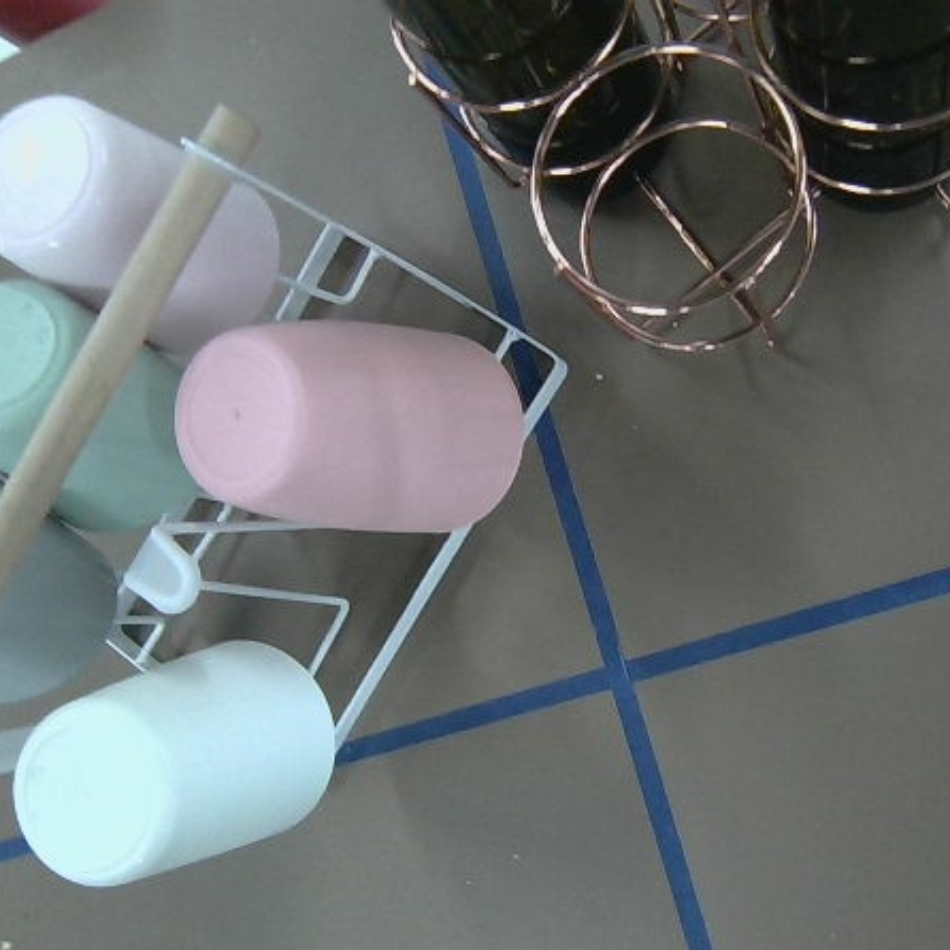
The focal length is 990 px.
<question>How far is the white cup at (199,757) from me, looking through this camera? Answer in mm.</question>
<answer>305</answer>
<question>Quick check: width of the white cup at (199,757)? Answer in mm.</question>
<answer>61</answer>
